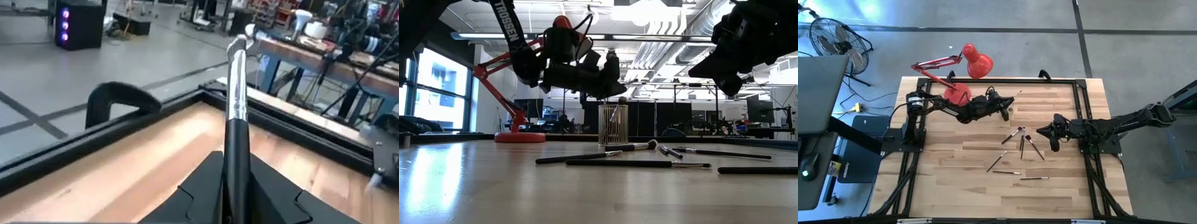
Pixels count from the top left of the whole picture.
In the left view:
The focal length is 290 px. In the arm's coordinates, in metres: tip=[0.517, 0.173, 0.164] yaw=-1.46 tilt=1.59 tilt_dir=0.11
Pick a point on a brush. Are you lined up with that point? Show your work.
Brush: at (236, 123)
Where the gripper would land, going straight down: (237, 167)
Offset right in the image ~ -0.006 m
Offset up in the image ~ 0.000 m
Image right, in the arm's axes = (cos(yaw), sin(yaw)) = (cos(-1.46), sin(-1.46)) = (0.111, -0.994)
Image up, in the arm's axes = (-sin(yaw), cos(yaw)) = (0.994, 0.111)
Move = offset right * image right + offset up * image up = -0.006 * (0.111, -0.994) + 0.000 * (0.994, 0.111) = (-0.001, 0.006) m
New position = tip + move = (0.517, 0.173) + (-0.001, 0.006) = (0.516, 0.179) m
Length of the move = sqrt((-0.001)**2 + 0.006**2) = 0.006 m
Lined up (within 0.02 m)? 0.006 < 0.02, so yes
